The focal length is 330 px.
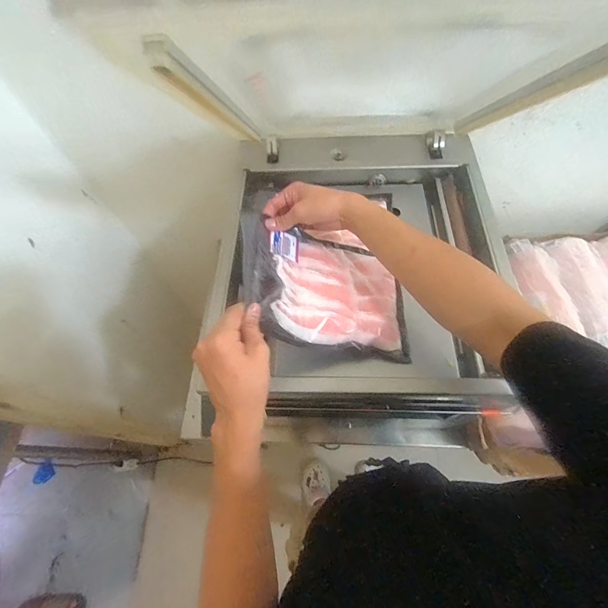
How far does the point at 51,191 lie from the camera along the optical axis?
779 mm

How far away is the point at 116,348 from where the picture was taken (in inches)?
42.60

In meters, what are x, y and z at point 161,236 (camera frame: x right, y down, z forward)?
(-0.485, -0.229, 1.118)

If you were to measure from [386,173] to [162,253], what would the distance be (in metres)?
0.835

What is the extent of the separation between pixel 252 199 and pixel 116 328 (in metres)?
0.695

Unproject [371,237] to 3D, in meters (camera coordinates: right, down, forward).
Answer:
(0.095, -0.094, 0.463)

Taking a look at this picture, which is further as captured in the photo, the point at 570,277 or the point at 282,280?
the point at 570,277

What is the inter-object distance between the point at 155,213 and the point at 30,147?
0.359 metres

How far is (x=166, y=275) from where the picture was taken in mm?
1211

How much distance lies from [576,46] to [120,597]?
204.3cm

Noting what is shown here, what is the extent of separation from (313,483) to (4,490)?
149.8 centimetres

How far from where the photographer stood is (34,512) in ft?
5.132

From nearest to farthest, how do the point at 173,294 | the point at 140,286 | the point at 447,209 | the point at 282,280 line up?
the point at 282,280
the point at 447,209
the point at 140,286
the point at 173,294

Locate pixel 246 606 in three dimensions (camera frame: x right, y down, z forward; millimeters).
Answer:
(-61, 322, 350)

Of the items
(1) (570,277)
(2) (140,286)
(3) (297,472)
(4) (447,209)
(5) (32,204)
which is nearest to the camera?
(4) (447,209)

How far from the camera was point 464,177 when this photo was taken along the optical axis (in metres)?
0.633

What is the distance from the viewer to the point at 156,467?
150.9 centimetres

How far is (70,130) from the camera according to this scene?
0.774m

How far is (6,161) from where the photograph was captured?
67.1 cm

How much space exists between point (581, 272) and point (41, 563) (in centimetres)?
237.4

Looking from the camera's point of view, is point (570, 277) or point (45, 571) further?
point (45, 571)

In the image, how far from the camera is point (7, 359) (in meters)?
0.698

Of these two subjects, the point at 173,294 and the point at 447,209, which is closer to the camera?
the point at 447,209
